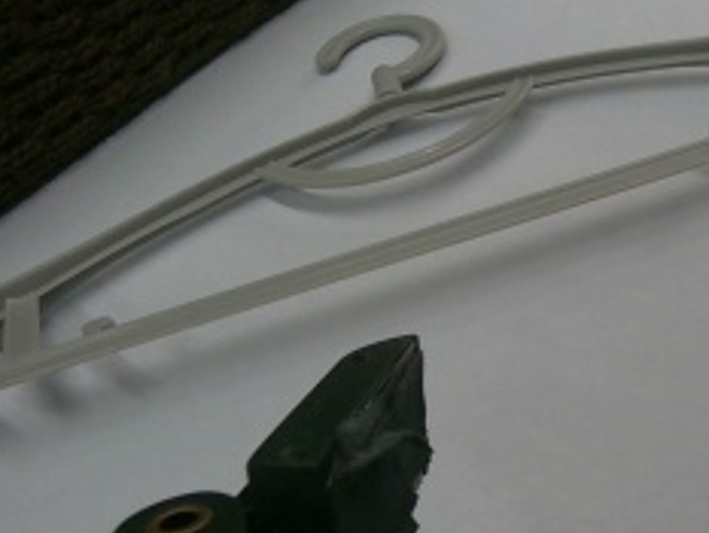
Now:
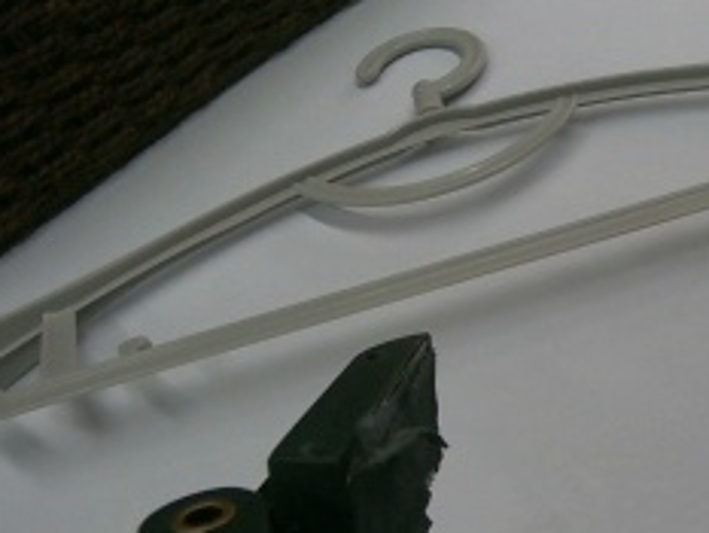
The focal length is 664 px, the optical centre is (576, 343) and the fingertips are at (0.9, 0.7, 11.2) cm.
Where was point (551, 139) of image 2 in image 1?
[507, 119]
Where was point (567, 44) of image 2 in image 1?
[523, 28]
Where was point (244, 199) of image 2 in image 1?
[206, 184]
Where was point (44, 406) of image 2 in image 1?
[5, 388]
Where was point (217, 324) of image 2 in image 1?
[182, 305]
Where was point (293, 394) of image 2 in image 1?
[262, 369]
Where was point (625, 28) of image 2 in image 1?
[579, 12]
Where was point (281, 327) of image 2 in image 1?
[245, 304]
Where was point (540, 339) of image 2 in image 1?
[498, 310]
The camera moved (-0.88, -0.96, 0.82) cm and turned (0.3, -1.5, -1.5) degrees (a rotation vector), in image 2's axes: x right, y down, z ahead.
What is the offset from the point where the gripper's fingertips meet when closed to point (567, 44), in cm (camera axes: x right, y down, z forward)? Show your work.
Match in image 1: (523, 28)
Lens distortion: small
With the camera's turn undone = (523, 28) rotated by (-0.3, 1.5, 1.5) degrees = (549, 32)
Parallax in x = 549 - 567 = -18 px
Pixels from centre = 549 - 576 = -27 px
Depth = (focal length * move right - pixels from centre * move ahead) / parallax = (664 * (-0.88) - (-27) * 0.82) / (-18) = (-584.32 - (-22.14)) / (-18) = -562.18 / (-18) = 31.2 cm
Right of the camera = (x - centre x) * depth / focal length = (567 - 576) * 31.2 / 664 = -0.4 cm
Down from the camera = (y - centre y) * depth / focal length = (44 - 343) * 31.2 / 664 = -14.0 cm
From the fingertips = (right, down, depth) - fingertips = (-0.4, -14.0, 31.2) - (0.9, 0.7, 11.2) = (-1.3, -14.7, 20.0) cm
Between the fingers? no
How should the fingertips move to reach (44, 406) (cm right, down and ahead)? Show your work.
Match in image 1: (5, 388)
Lens distortion: small
With the camera's turn undone = (5, 388) rotated by (-0.3, 1.5, 1.5) degrees = (33, 376)
Parallax in y = 376 - 406 = -30 px
Pixels from centre = 376 - 343 = 33 px
Depth = (focal length * move down - pixels from centre * move ahead) / parallax = (664 * (-0.96) - 33 * 0.82) / (-30) = (-637.44 - 27.06) / (-30) = -664.5 / (-30) = 22.1 cm
Right of the camera ≈ -17.9 cm
Down from the camera ≈ 2.1 cm
From the fingertips = (right, down, depth) - fingertips = (-17.9, 2.1, 22.1) - (0.9, 0.7, 11.2) = (-18.8, 1.4, 10.9) cm
Between the fingers? no
